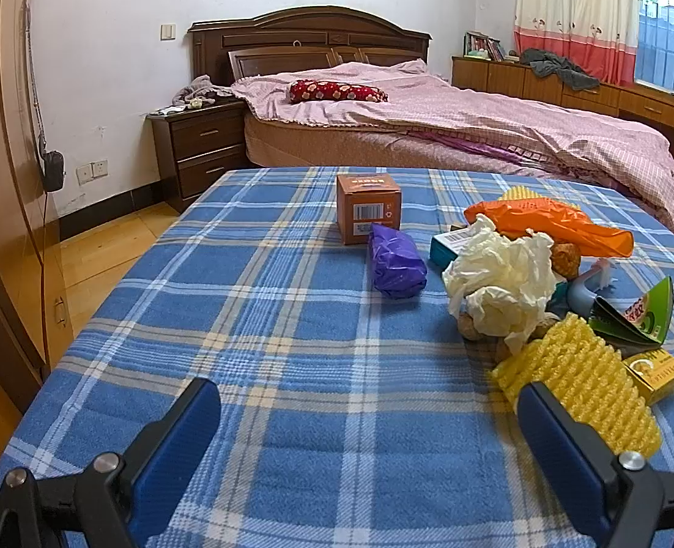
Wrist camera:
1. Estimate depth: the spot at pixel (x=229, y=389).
approx. 17.3 centimeters
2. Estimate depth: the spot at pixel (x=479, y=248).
approx. 17.6 centimeters
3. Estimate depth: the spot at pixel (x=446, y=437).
approx. 14.3 centimeters
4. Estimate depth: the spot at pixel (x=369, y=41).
approx. 241.7 centimeters
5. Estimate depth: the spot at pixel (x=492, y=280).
approx. 16.6 centimeters
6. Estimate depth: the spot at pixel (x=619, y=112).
approx. 221.9 centimeters
